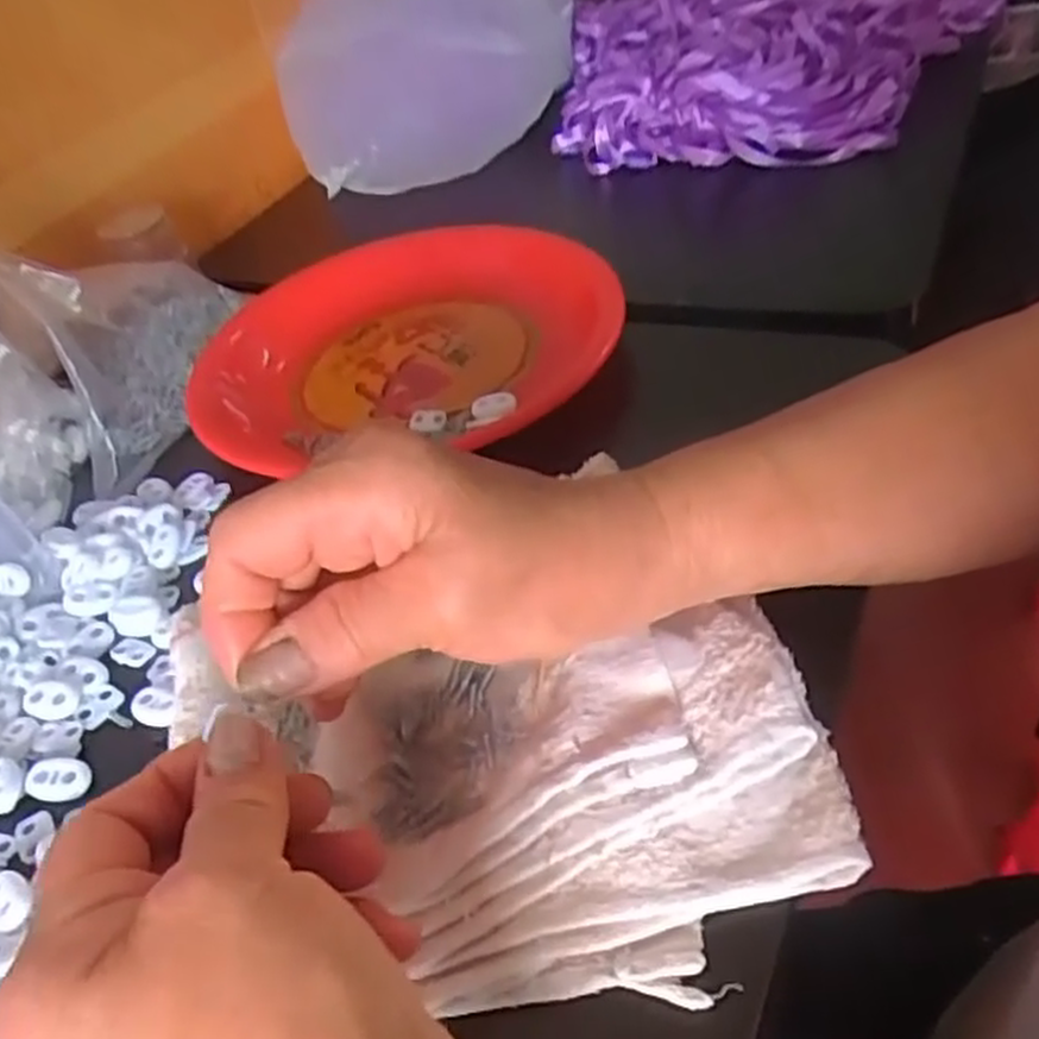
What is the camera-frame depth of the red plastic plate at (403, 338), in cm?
48.6
